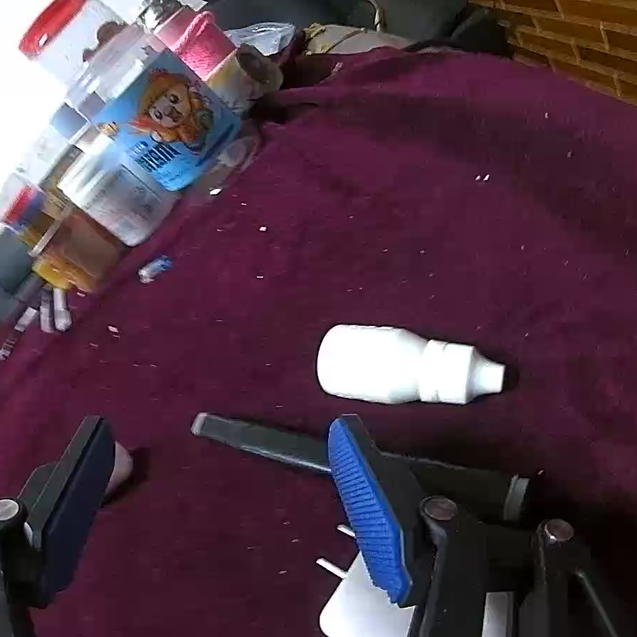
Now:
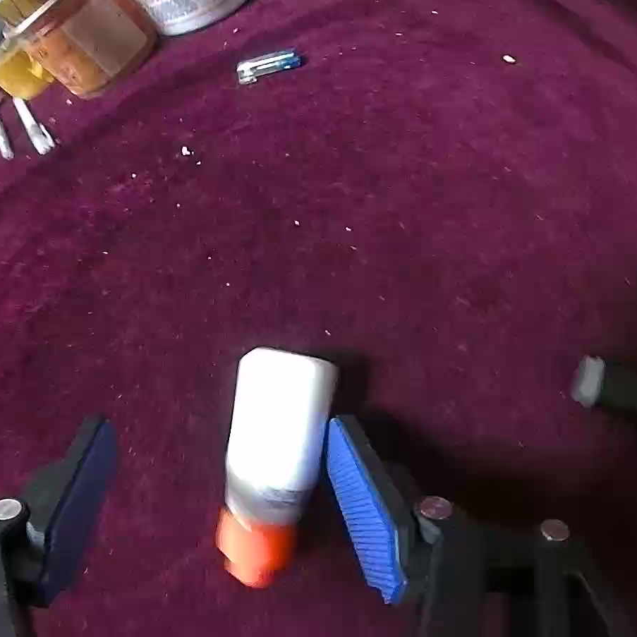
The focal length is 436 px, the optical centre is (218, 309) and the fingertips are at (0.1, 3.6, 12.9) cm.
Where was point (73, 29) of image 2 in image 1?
[66, 251]
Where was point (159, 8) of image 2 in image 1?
[115, 230]
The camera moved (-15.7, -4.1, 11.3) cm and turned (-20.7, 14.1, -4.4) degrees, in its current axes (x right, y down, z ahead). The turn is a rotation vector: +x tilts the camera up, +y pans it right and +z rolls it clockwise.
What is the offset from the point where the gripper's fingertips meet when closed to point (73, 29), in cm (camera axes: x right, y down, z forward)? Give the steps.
Match in image 1: (66, 251)
Lens distortion: too large to triangulate
Depth ≈ 23.4 cm
Right of the camera ≈ -9.6 cm
Down from the camera ≈ -18.6 cm
From the fingertips = (right, down, depth) - fingertips = (-9.6, -18.6, 23.4) - (0.1, 3.6, 12.9) = (-9.7, -22.2, 10.5) cm
Between the fingers? no
